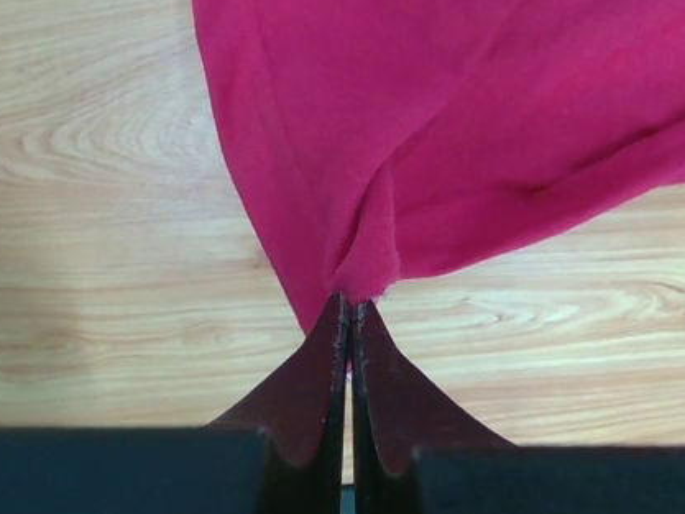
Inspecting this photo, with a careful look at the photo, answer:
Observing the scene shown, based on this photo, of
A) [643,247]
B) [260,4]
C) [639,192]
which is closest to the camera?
[260,4]

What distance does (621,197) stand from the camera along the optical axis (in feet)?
0.805

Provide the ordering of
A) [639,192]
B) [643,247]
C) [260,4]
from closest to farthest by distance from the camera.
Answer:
[260,4] < [639,192] < [643,247]

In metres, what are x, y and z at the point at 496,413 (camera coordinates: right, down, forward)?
(0.071, 0.071, 0.294)

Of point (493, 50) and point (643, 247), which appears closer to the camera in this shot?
point (493, 50)

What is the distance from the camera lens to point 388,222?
0.247 metres

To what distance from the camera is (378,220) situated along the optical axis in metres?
0.245

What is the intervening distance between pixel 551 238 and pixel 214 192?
0.139 m

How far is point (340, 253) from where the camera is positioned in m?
0.249

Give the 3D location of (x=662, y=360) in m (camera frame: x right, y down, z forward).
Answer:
(0.145, 0.047, 0.288)

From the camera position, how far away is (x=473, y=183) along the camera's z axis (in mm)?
250

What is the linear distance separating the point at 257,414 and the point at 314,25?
0.581ft

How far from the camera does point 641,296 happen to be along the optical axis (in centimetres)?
27.7

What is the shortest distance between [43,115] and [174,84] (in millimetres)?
51

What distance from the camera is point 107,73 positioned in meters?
0.236

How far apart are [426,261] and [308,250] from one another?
47 mm

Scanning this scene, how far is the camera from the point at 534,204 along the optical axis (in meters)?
0.249

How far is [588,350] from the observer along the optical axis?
0.935 feet

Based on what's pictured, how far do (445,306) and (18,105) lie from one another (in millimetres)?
187

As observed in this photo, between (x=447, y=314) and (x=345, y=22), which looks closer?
(x=345, y=22)

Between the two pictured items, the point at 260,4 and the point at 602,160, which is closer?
the point at 260,4

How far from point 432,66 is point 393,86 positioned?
0.016m

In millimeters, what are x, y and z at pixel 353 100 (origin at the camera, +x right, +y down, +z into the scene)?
(4, -57, 233)
